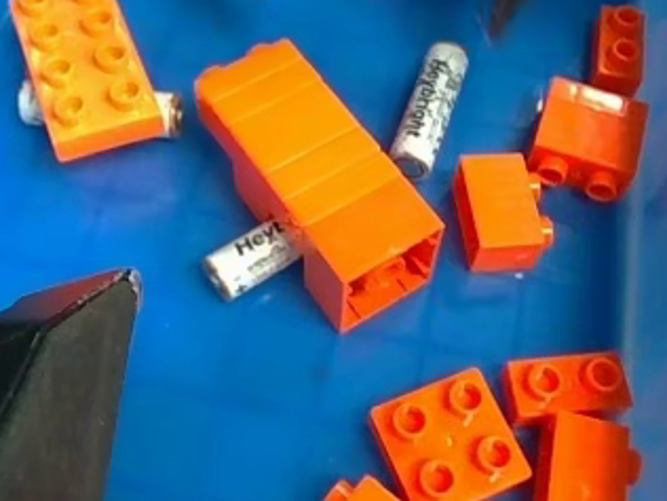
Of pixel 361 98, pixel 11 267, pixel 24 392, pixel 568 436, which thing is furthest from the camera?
pixel 361 98

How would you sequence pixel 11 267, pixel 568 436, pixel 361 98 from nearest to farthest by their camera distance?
pixel 568 436
pixel 11 267
pixel 361 98

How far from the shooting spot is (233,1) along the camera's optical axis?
0.27 meters

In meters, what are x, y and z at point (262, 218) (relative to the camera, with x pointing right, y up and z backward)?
(-0.019, 0.008, -0.223)

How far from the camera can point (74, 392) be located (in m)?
0.08

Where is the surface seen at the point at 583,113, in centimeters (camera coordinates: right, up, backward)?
(7.1, 3.9, -23.6)

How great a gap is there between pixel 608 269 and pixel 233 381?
0.10 metres

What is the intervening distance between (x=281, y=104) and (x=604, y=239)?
96mm

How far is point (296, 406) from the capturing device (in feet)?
0.67

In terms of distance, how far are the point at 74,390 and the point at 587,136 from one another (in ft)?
0.61

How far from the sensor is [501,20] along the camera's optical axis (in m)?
0.23

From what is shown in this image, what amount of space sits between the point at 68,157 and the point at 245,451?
9.0cm

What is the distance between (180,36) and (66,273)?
0.09 metres

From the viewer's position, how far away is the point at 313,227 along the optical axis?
0.651 ft

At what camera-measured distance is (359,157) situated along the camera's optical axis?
0.21 meters

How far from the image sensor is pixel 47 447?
2.84 inches

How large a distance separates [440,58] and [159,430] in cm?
13.1

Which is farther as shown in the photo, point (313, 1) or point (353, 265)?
point (313, 1)

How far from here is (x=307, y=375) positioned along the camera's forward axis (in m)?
0.21

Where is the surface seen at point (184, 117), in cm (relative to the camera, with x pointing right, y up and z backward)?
(-4.3, 3.9, -24.4)

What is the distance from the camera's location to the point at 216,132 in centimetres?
22.0

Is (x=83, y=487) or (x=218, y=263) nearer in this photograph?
(x=83, y=487)

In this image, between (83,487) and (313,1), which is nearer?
(83,487)
